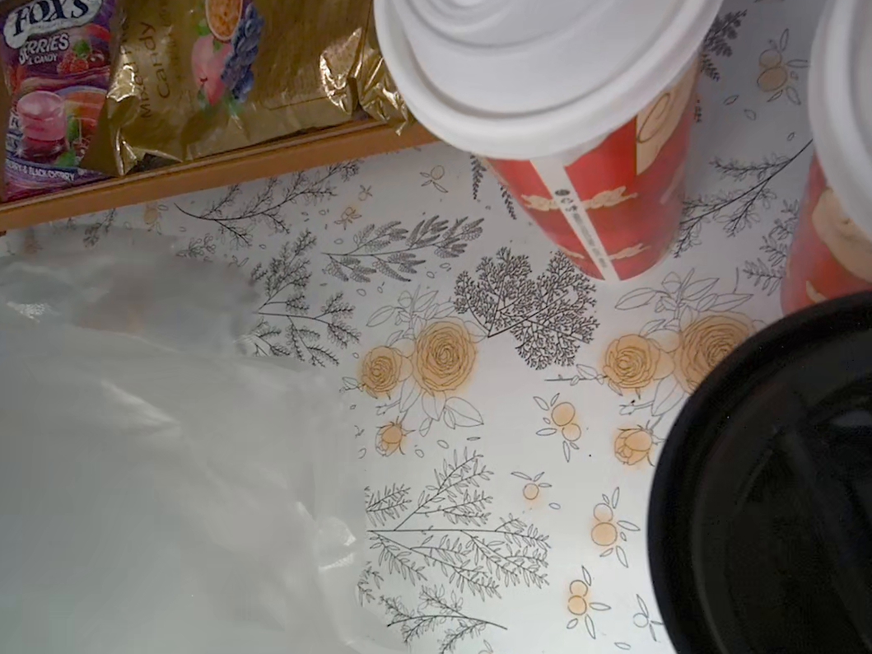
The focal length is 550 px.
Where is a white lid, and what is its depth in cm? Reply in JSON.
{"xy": [544, 13], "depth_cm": 12.4}
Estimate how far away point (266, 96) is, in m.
0.32
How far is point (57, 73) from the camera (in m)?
0.41
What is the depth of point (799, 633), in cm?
9.4
